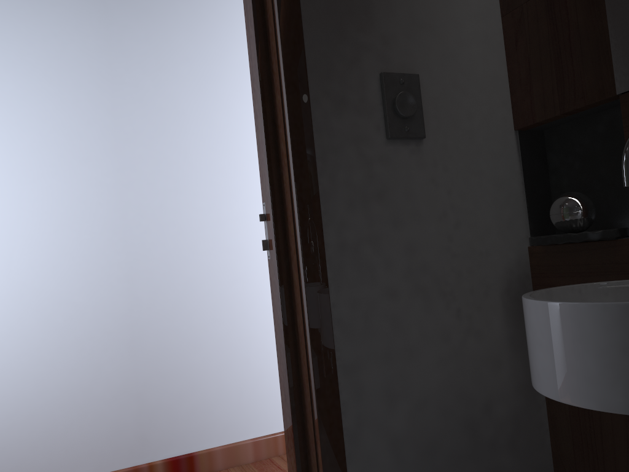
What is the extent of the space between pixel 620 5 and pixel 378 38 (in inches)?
20.9

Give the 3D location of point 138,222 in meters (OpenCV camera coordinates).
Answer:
(-0.84, -0.06, 2.60)

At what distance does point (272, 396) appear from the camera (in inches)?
110

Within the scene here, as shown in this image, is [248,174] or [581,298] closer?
[581,298]

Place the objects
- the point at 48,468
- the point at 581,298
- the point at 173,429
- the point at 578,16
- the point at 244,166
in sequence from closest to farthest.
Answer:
the point at 581,298, the point at 578,16, the point at 48,468, the point at 173,429, the point at 244,166

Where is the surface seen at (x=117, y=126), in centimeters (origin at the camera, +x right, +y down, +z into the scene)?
(-94, -52, 259)

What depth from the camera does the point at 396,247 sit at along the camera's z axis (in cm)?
131

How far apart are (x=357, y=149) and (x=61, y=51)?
189 centimetres

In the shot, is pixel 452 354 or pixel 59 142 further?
pixel 59 142

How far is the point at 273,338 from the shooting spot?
2.82 metres

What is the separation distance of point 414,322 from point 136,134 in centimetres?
185

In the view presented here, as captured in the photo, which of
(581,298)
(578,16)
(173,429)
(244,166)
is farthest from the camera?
(244,166)

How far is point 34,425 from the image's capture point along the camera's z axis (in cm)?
236

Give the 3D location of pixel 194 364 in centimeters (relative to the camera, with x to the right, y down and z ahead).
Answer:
(-58, 63, 265)

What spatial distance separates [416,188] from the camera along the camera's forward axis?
1.35m

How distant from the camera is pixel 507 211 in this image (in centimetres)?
146

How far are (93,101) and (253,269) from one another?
111 cm

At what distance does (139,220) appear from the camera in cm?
260

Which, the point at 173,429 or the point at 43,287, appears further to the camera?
the point at 173,429

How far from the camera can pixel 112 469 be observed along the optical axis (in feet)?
8.09

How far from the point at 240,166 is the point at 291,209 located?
1653 mm

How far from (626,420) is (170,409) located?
1.98m

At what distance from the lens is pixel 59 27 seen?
2.52m
